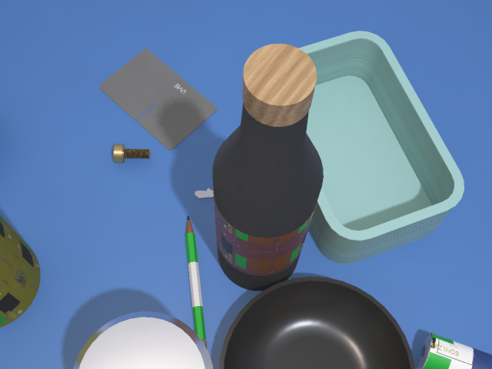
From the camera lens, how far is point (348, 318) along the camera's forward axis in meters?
0.440

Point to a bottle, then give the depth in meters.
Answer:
(267, 171), 0.304 meters

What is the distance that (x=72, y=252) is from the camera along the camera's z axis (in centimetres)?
46.6

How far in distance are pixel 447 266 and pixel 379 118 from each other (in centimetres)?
12.9

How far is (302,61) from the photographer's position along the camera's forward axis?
10.29 inches

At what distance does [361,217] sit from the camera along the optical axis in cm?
47.9

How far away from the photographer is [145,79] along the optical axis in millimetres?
527

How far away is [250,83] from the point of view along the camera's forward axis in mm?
257

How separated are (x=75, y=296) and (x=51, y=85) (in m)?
0.180

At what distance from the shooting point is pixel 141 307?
1.479 feet

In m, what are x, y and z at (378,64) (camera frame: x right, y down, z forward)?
(0.103, -0.093, 0.494)

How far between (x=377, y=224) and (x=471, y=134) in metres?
0.115

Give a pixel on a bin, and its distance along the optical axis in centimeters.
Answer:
(373, 152), 50.2 centimeters

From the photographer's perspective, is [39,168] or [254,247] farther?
[39,168]

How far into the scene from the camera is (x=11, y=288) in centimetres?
40.5

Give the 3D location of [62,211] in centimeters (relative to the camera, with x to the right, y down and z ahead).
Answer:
(-13.8, 2.0, 47.9)

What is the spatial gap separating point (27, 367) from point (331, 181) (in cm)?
25.6

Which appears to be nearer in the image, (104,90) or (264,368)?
(264,368)

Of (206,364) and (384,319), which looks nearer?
(206,364)
